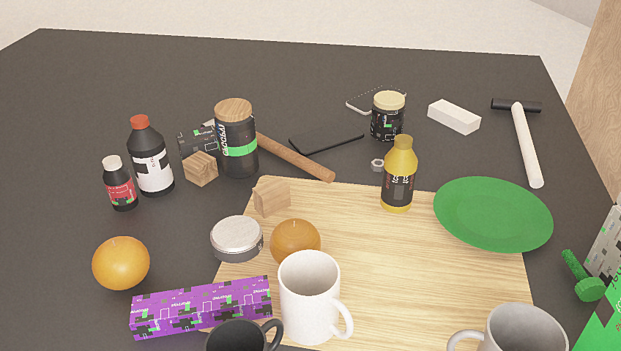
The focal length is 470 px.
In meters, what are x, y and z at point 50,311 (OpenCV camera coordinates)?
(-0.380, 0.200, 0.686)

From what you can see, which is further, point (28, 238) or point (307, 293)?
point (28, 238)

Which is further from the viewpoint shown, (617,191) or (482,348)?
(617,191)

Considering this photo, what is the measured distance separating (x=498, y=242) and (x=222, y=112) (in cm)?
52.3

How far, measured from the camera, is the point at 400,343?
25.04 inches

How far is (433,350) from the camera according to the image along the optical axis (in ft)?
2.056

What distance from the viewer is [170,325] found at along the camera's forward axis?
640 mm

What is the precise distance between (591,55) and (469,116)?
53.2 cm

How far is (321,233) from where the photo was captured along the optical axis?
2.642ft

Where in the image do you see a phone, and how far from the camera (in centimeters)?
(325, 138), 102.8 centimeters

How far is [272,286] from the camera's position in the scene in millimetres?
717

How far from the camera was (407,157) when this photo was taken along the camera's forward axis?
2.563 ft

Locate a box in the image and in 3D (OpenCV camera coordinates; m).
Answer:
[198, 142], at (-0.222, -0.066, 0.931)

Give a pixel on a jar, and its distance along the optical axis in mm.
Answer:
[387, 115], 981 mm

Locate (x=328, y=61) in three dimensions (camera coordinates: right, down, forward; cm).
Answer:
(5.3, -33.6, 137.3)

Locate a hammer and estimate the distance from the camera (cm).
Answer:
[523,134], 99.8 cm

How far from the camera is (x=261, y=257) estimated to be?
2.504 ft

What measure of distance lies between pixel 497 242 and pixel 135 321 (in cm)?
56.6

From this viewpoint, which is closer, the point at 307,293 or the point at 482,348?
the point at 482,348

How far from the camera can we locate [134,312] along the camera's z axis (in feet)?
2.088

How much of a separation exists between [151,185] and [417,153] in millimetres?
540
